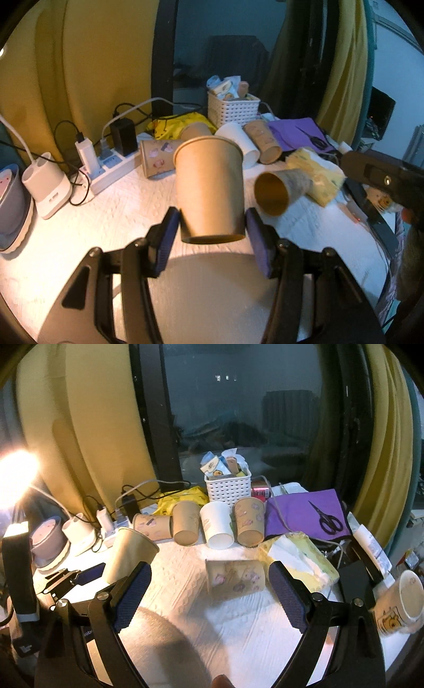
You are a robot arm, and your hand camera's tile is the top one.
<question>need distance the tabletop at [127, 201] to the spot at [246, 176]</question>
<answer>Best guess: 0.226 m.</answer>
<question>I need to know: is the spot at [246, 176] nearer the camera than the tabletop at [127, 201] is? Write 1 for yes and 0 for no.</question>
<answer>0</answer>
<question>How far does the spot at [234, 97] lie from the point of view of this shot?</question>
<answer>0.341 m, roughly.</answer>
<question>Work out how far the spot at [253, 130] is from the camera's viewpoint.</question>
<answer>It's 0.341 m away.</answer>
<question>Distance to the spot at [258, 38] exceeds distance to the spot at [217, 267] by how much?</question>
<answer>0.360 m more distance.</answer>
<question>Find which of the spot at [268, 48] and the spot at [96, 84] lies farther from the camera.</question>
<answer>The spot at [268, 48], it's more distant.</answer>
